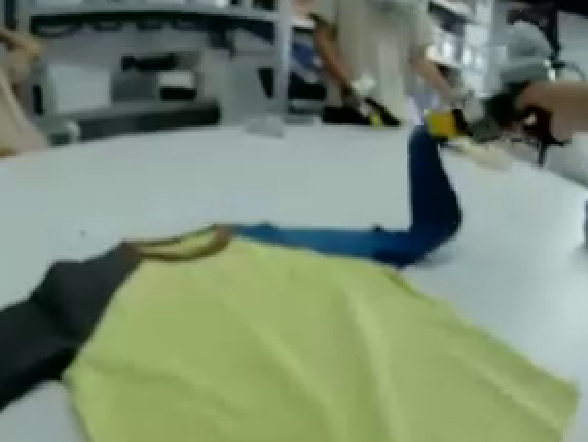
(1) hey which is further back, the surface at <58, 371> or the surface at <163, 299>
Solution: the surface at <163, 299>
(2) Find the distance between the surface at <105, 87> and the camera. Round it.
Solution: 87 inches
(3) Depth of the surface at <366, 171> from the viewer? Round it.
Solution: 38 inches
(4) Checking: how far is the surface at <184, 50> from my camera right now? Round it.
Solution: 114 inches
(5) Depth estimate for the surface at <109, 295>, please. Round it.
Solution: 15 inches
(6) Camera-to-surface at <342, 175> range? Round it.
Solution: 36 inches
